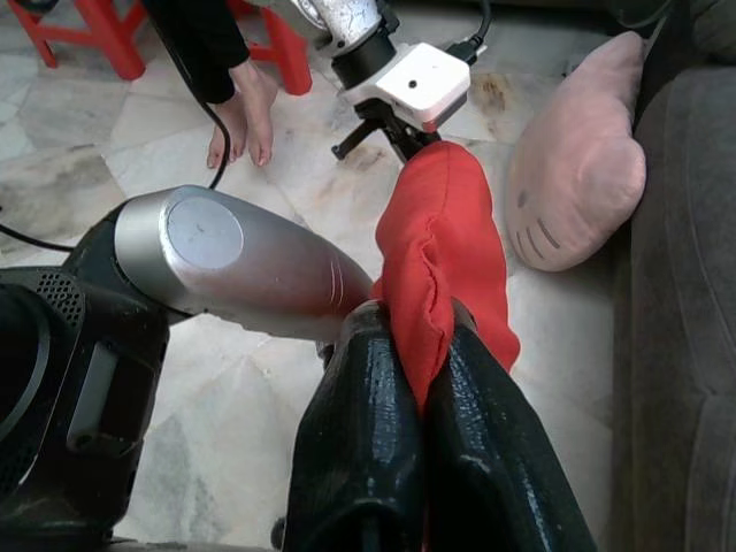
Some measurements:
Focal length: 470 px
**Can you tell me which is farther away, the point at (185,493) or the point at (444,62)?**
The point at (185,493)

**Determine the distance from the point at (391,51) to the point at (185,493). In millimetres, please.**
875mm

**Estimate the camera's range to the point at (297,61). In millimetres, please.**
1150mm

**Please tell me the depth of the point at (285,64) as seen from the camera. In millimetres, please.**
1157mm

**From the camera, how far is the point at (614,404) (millimetres)?**
853mm

